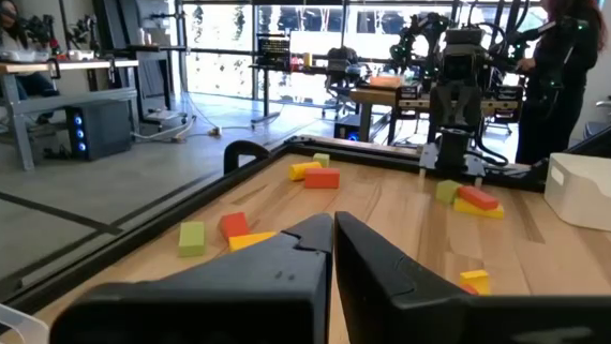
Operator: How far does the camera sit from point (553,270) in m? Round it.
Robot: 0.4 meters.
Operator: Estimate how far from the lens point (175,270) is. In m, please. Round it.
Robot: 0.4 meters.
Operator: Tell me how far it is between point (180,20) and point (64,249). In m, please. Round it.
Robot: 3.4 meters.
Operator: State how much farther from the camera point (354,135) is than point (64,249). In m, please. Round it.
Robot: 0.9 meters.
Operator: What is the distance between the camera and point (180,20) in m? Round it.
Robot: 4.4 meters.
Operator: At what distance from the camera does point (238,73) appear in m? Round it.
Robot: 4.8 meters.
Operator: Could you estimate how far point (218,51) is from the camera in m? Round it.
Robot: 4.6 meters.
